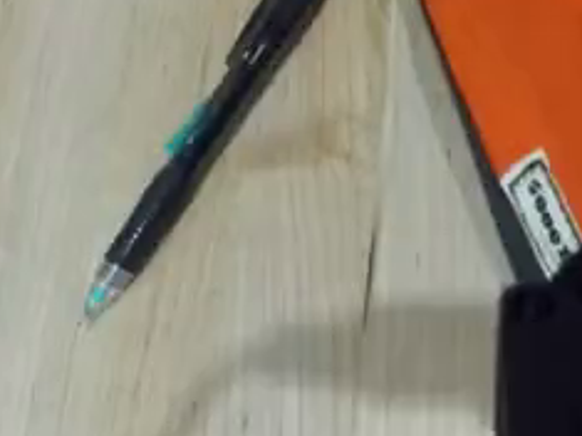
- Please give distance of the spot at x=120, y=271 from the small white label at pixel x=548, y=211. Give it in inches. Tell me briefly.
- It's about 5.7 inches.
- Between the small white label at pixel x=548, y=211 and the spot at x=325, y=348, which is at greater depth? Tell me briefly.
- The spot at x=325, y=348 is the farther one.
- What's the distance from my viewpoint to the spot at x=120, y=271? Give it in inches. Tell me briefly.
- 11.8 inches.
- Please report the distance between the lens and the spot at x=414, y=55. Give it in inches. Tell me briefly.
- It's 11.6 inches away.
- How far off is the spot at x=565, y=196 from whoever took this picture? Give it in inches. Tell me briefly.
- I'd say 8.0 inches.
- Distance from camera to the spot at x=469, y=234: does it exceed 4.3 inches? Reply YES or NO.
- YES.
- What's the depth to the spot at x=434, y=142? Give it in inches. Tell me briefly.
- Looks like 11.2 inches.
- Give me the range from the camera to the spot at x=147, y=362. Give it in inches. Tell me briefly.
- That's 11.6 inches.
